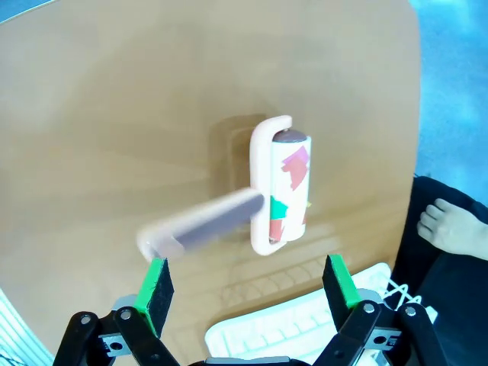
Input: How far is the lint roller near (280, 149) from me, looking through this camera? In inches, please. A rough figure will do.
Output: Around 9in.
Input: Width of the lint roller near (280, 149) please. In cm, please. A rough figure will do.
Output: Around 5cm.
